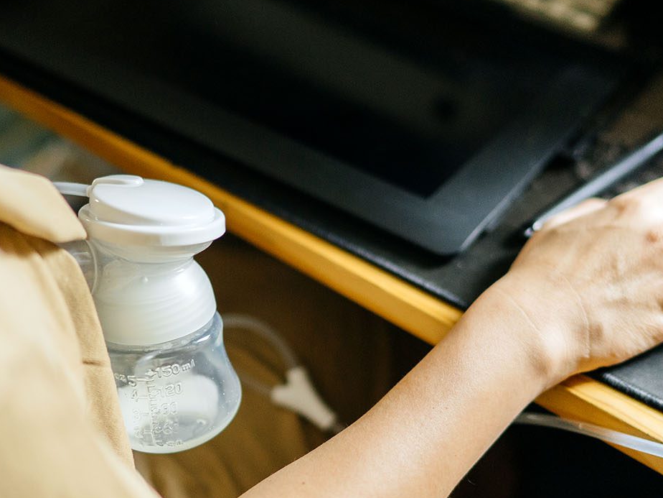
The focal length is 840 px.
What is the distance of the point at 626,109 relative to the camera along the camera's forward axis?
82cm

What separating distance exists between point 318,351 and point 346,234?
0.48 ft

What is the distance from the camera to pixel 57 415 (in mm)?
311

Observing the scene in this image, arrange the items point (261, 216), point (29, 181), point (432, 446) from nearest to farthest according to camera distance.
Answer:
1. point (29, 181)
2. point (432, 446)
3. point (261, 216)

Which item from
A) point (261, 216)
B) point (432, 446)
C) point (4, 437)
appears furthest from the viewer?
point (261, 216)

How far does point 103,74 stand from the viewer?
800 millimetres

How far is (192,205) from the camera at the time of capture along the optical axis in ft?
1.66

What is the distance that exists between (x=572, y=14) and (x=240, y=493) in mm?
588

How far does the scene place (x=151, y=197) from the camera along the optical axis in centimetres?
50

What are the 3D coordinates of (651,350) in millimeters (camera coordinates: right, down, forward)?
(235, 75, 629)

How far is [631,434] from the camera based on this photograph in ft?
1.94

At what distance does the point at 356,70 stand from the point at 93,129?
27 cm

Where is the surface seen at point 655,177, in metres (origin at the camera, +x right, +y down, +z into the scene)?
(0.28, -0.06, 0.75)

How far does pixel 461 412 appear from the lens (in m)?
0.54

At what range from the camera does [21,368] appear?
30cm

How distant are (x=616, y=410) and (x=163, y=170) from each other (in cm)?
42

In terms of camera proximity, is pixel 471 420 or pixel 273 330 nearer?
pixel 471 420

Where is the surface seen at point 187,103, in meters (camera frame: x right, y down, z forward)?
(-0.13, -0.13, 0.78)

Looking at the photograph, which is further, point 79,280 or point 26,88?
point 26,88

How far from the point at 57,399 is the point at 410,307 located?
0.37m

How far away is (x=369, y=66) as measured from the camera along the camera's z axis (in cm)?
85

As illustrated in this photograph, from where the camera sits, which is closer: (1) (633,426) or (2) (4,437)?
(2) (4,437)

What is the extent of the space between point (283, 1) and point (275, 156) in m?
0.26
